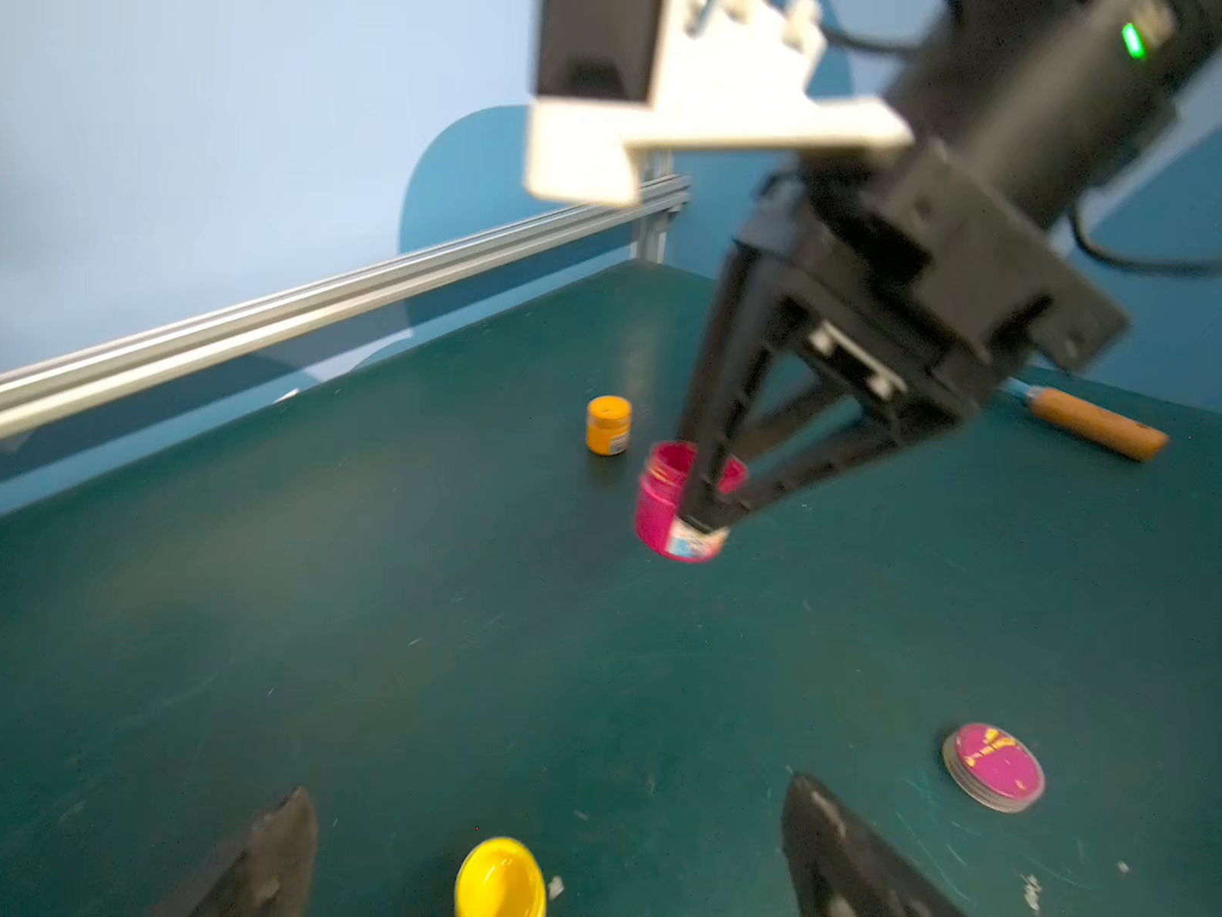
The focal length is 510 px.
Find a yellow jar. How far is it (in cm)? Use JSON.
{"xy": [501, 876], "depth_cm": 18.8}
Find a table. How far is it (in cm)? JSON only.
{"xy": [375, 636], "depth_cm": 28.9}
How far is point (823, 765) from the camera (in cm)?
23.7
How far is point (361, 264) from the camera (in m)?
0.511
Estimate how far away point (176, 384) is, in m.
0.434
